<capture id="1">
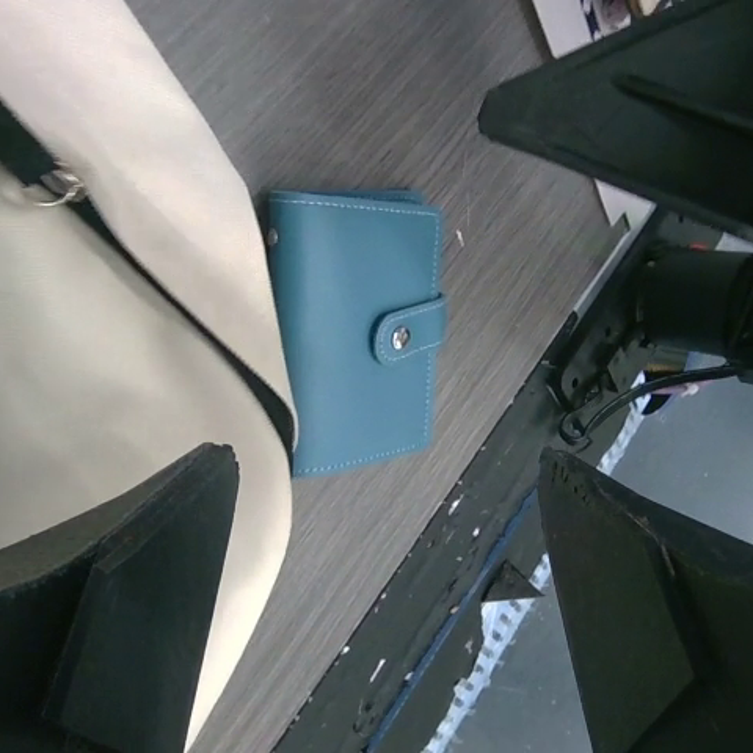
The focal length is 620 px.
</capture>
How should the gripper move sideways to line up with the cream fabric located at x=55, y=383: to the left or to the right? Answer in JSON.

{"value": "left"}

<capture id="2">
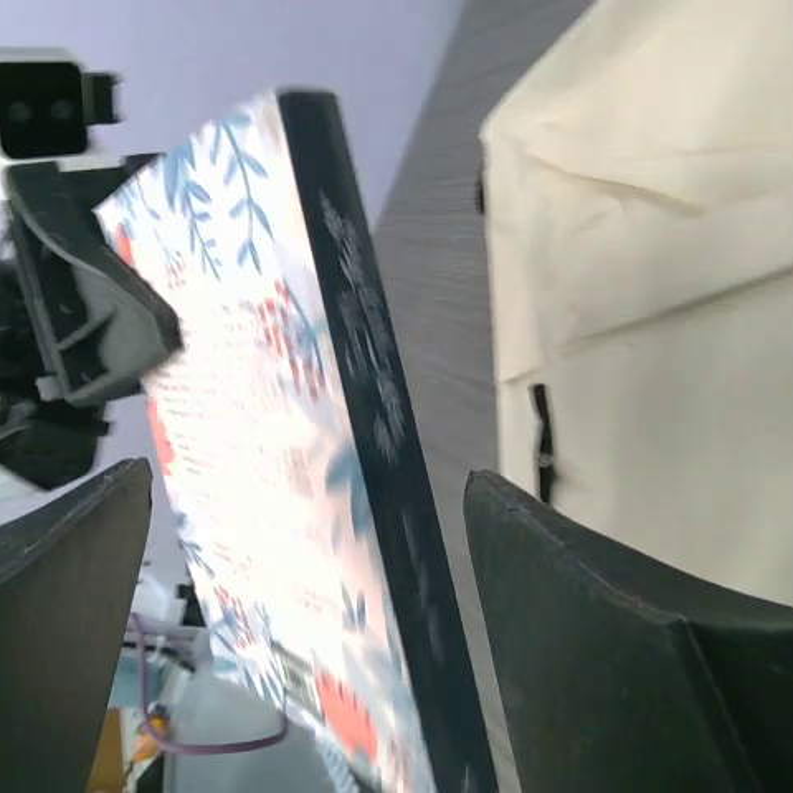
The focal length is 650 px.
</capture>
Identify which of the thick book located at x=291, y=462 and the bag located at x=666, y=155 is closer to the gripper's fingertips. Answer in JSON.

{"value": "thick book"}

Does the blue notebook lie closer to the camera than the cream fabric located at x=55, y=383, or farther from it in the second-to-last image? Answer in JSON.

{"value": "farther"}

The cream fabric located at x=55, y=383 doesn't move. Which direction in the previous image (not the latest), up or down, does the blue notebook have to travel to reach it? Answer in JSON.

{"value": "down"}

